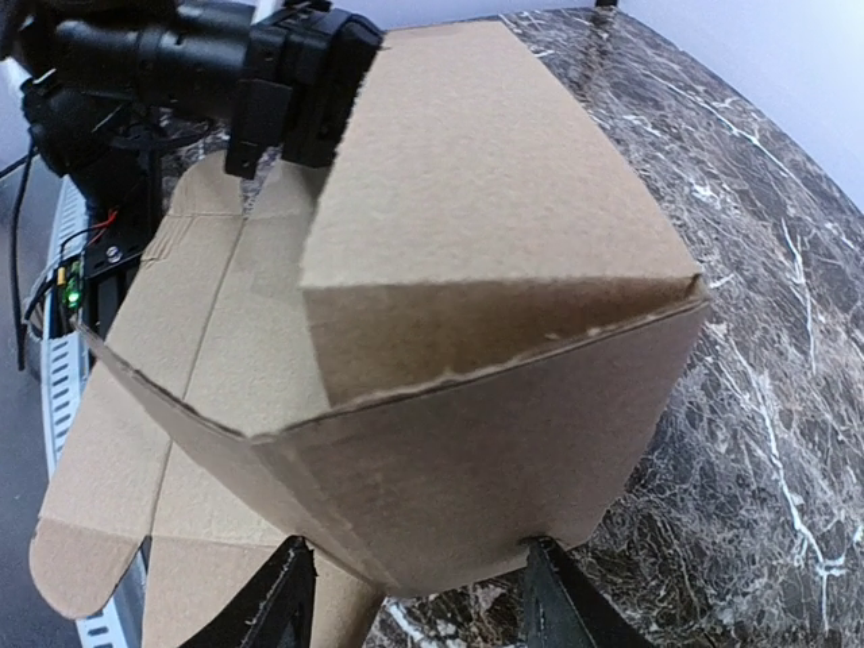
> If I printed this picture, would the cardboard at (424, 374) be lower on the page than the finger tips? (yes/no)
No.
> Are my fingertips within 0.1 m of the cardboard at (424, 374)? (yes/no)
Yes.
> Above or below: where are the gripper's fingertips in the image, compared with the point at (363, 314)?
Below.
